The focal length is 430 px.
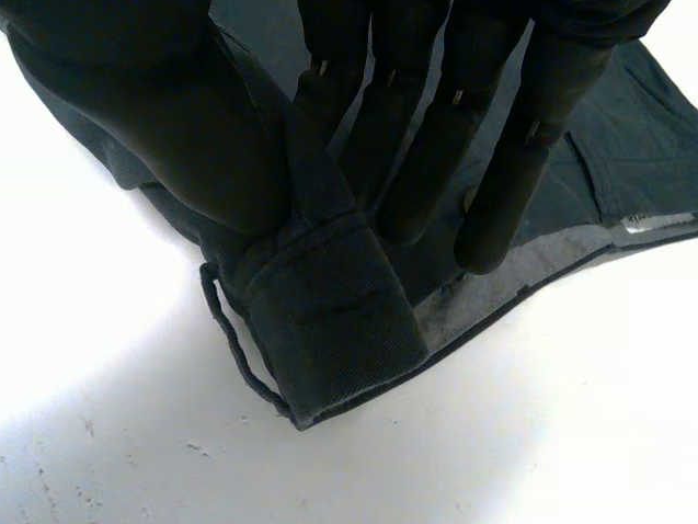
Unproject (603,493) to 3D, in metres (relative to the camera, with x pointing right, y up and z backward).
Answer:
(0.099, -0.091, -0.169)

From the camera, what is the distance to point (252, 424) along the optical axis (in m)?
0.135

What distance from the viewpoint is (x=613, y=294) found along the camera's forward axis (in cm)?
21.2

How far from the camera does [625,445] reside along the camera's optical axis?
0.593 ft

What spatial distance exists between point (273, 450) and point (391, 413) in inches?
1.66

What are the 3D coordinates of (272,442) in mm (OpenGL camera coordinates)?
(-24, -56, -135)

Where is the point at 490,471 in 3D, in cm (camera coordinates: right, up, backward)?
(5.1, -7.6, -15.6)

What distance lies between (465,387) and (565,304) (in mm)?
72

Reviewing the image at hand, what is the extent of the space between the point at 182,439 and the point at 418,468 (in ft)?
0.254

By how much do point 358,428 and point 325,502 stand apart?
0.024m

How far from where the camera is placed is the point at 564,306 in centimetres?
19.9

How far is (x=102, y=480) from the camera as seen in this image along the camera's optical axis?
119 millimetres

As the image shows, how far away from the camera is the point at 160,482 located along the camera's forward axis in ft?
0.403

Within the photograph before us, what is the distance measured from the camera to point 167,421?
0.129 meters

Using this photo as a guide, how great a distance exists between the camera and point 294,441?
0.448ft

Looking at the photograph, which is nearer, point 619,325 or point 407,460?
point 407,460

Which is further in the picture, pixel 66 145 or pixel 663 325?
pixel 663 325

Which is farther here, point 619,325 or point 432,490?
point 619,325

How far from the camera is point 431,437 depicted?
0.153 meters
